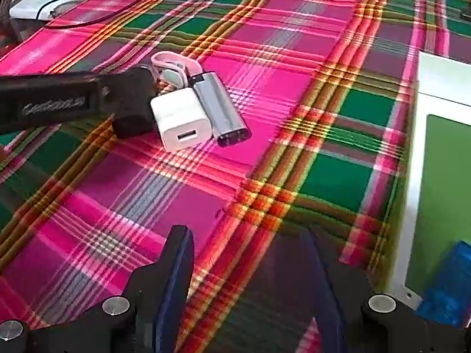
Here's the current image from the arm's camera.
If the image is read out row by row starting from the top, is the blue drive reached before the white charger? No
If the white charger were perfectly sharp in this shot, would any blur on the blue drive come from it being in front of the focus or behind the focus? In front of the focus
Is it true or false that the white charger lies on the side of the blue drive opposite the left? False
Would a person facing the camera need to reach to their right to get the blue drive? No
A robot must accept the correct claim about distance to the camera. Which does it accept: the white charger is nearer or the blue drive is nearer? The blue drive is nearer
